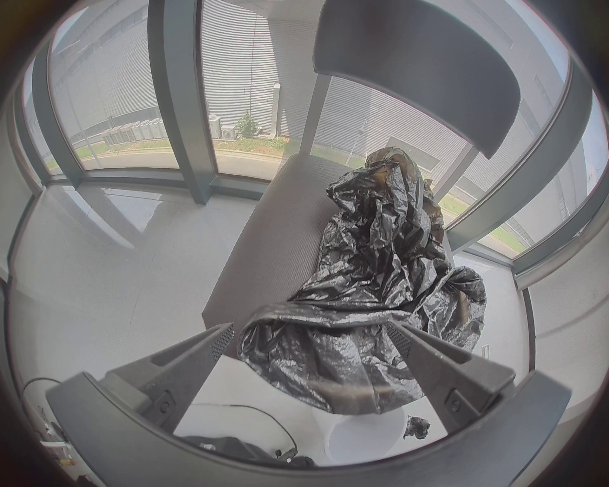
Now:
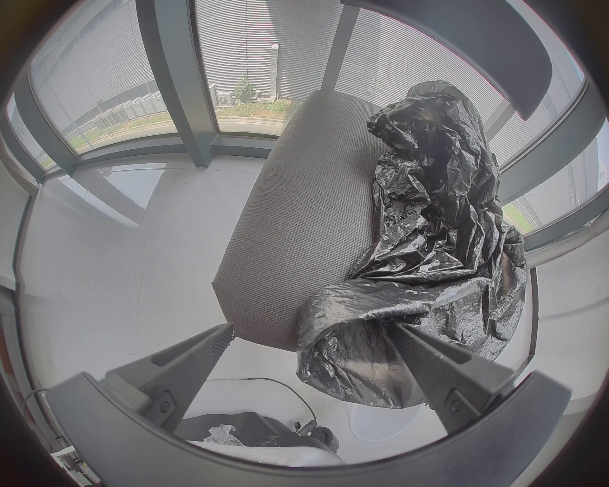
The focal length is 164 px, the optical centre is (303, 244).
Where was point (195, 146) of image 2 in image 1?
[194, 185]
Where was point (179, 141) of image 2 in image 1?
[180, 176]
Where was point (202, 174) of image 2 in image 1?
[200, 211]
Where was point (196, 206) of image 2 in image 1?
[192, 240]
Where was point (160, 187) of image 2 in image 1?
[161, 218]
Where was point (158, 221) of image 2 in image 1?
[156, 250]
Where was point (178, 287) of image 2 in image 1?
[170, 313]
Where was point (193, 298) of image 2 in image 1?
[184, 325]
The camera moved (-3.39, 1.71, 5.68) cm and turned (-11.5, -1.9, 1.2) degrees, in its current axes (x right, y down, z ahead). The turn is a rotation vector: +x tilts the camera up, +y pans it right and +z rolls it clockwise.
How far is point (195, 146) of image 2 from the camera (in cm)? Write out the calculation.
Match in image 1: (194, 185)
Lens distortion: too large to triangulate
Depth ~ 50.0 cm
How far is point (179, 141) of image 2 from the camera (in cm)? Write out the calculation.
Match in image 1: (180, 176)
Lens distortion: too large to triangulate
Depth ~ 57.4 cm
